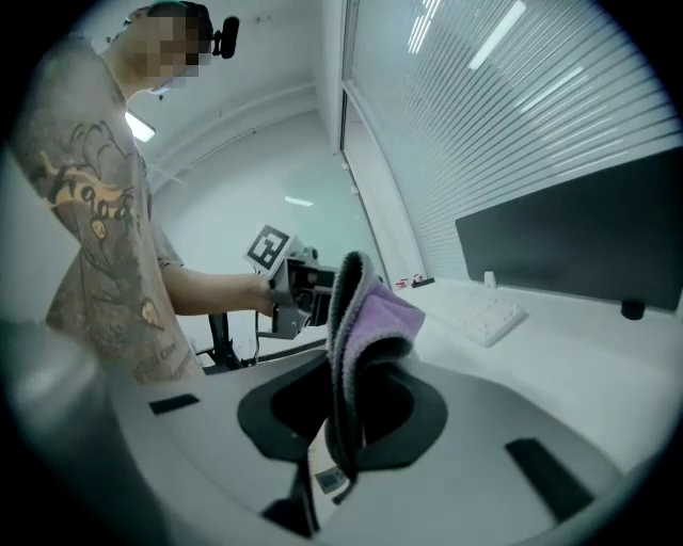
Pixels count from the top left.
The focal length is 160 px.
Of the two, the spot at pixel x=439, y=206 and the spot at pixel x=299, y=172, which is closest to the camera?
the spot at pixel x=439, y=206
What's the distance to the spot at pixel x=371, y=238 from the camera position? No need to be exact.
roughly 1.9 metres
Depth-wise, the spot at pixel x=212, y=182 or the spot at pixel x=368, y=337: which comes first?
the spot at pixel x=368, y=337
How far does the spot at pixel x=470, y=257 lie from the point of view of this shot? No need to be exact.
roughly 0.5 metres
Camera-to-spot at pixel x=283, y=222 range? No need to be exact.
roughly 2.0 metres
Please compute the straight-line distance between the spot at pixel x=470, y=257 and the spot at pixel x=439, y=206. No need to be exact.
roughly 0.3 metres
what is distance between the spot at pixel x=299, y=172 and the spot at pixel x=212, y=182
No need to be exact.
roughly 1.5 metres
Please compute the straight-line distance between the spot at pixel x=283, y=222 and the spot at pixel x=371, y=238. No need to be exact.
roughly 1.1 metres
